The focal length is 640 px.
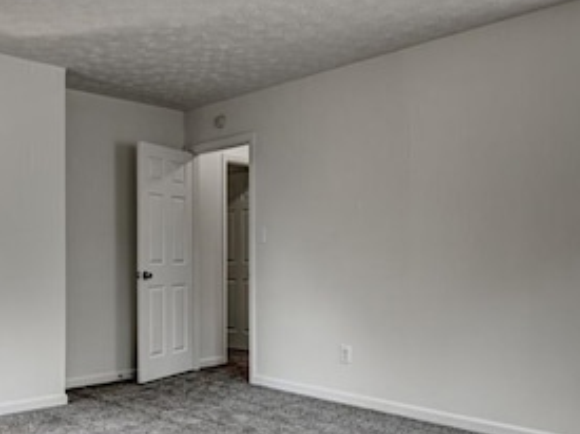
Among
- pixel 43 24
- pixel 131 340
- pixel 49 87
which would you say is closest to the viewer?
pixel 43 24

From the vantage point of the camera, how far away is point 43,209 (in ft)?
14.3

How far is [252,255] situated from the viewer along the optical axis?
5429 millimetres

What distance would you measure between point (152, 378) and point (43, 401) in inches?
48.8

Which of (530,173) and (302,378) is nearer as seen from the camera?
(530,173)

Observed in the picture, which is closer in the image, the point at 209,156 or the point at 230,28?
the point at 230,28

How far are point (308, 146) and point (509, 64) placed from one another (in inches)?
59.9

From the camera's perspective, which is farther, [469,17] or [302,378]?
[302,378]

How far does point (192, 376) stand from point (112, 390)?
0.87 m

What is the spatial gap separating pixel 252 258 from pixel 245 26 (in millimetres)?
2064

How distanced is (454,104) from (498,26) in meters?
0.50

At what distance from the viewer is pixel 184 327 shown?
228 inches

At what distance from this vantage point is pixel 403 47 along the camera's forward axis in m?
4.57

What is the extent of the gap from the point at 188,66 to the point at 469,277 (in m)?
2.42

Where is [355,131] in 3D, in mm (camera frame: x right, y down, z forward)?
(436, -600, 4837)

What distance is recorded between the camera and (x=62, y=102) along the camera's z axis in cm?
455

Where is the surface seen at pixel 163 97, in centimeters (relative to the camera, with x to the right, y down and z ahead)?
(-113, -103, 560)

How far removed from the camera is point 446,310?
4294 mm

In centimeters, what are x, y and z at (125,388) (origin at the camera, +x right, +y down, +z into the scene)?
(-135, 141, 500)

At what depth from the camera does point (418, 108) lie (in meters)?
4.52

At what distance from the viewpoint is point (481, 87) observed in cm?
425

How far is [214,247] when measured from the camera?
6416 millimetres

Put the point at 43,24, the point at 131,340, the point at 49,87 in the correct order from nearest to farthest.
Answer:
the point at 43,24 < the point at 49,87 < the point at 131,340
